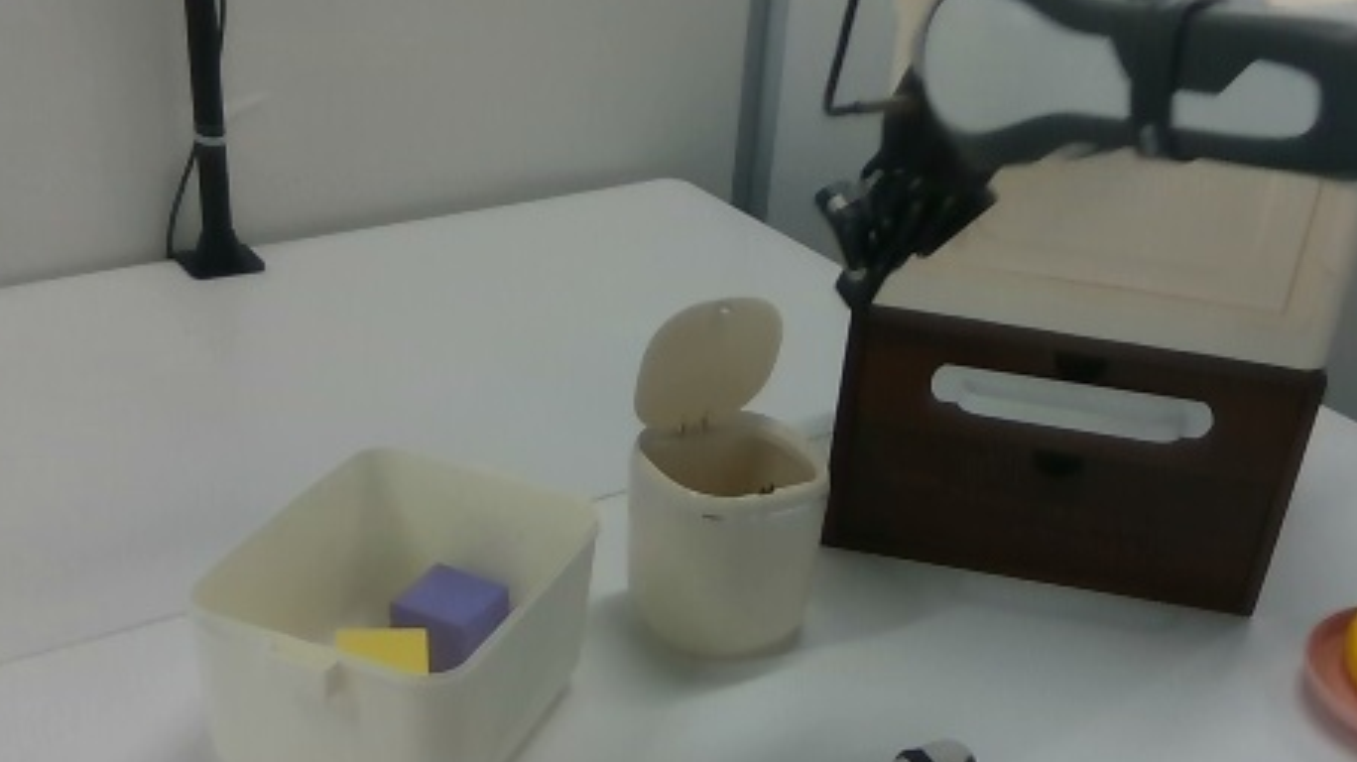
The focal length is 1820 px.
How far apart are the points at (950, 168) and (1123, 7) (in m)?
0.24
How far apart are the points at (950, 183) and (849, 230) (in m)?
0.07
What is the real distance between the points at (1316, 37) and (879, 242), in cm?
40.4
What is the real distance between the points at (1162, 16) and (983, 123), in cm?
10.3
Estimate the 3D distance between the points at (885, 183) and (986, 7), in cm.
22.7
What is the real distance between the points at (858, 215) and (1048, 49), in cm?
26.8
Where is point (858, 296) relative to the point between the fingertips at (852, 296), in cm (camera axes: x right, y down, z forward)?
0.2, 0.3, -1.8
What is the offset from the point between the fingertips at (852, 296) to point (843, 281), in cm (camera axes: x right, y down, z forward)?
-0.7, -0.6, -1.7
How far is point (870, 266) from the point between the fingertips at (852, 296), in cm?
4.8
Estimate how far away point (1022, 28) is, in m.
0.81
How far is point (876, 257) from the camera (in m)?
1.10
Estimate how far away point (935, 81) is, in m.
0.85
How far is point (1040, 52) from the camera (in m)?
0.81
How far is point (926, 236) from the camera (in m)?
1.10
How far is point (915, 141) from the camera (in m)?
1.02
